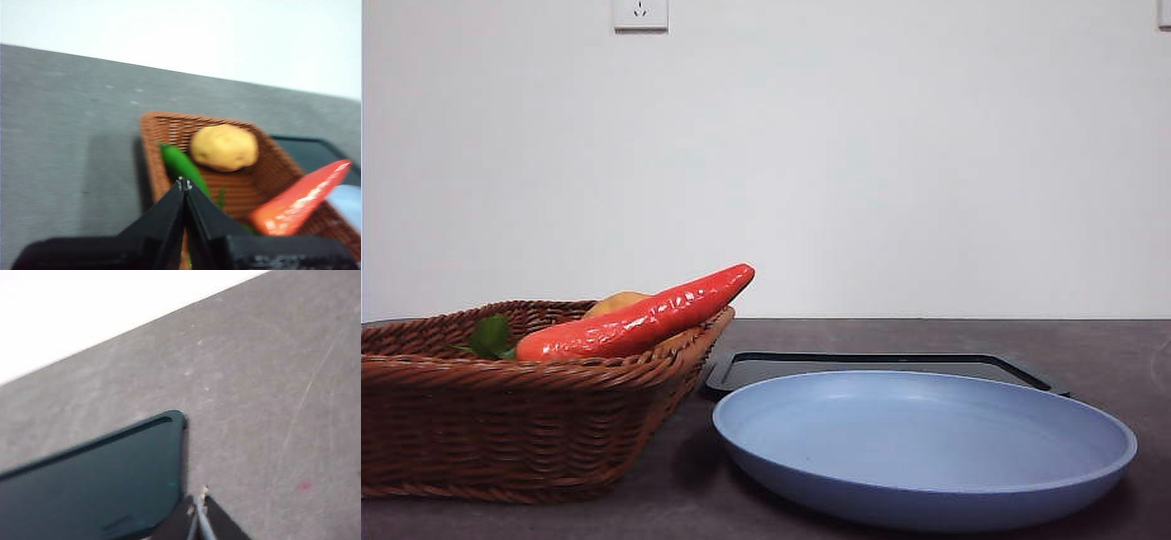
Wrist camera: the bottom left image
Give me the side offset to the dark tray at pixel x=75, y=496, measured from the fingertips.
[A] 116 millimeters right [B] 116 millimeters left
B
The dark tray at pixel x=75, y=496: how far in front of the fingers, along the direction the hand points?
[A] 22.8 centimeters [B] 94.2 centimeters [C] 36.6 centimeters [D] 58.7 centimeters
A
